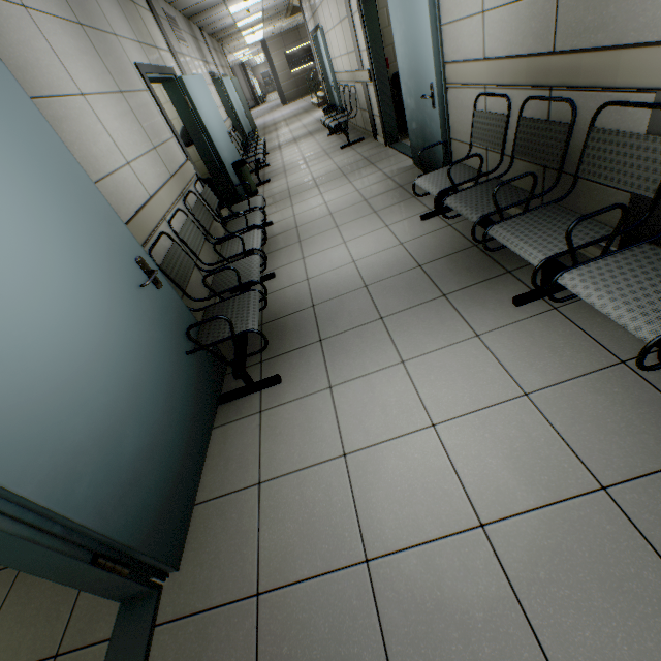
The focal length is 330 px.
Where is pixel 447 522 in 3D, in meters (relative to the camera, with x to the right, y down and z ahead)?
(0.50, 0.82, 1.41)

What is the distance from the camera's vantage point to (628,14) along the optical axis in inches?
61.6

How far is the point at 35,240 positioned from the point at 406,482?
1.94 m

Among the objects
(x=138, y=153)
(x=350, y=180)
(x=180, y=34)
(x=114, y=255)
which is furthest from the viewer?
(x=180, y=34)

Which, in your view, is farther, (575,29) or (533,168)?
(533,168)

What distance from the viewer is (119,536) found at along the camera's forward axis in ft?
4.41

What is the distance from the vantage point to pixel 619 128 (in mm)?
1800

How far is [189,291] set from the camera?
2.97 metres

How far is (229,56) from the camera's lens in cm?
1981

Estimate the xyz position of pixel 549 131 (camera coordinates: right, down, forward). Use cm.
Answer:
(143, -129, 215)

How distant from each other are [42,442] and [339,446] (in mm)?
1283

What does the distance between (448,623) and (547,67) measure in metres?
2.95

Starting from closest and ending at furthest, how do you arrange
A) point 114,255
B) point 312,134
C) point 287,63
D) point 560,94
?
point 114,255, point 560,94, point 312,134, point 287,63

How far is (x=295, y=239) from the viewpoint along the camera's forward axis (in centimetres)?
425

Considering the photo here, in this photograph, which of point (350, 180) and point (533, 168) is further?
point (350, 180)

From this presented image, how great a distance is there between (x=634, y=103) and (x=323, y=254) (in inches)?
102

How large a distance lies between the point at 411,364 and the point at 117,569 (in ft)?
5.77

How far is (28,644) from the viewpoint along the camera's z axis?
1.58 m

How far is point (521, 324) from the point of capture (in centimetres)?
206

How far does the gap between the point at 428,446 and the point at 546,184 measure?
2.19m

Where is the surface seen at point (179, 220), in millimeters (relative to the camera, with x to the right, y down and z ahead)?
(-1515, -1101, 3309)

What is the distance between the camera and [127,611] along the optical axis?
60.0 inches

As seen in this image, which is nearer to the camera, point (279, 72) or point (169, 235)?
point (169, 235)
